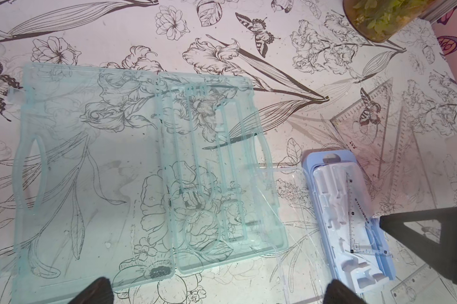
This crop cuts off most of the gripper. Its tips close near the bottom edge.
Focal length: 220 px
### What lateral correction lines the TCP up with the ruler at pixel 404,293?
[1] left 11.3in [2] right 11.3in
[2]

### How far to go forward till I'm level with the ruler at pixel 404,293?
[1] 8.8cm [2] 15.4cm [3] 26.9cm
[2]

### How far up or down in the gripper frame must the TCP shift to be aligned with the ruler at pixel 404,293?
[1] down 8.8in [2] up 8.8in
[1]

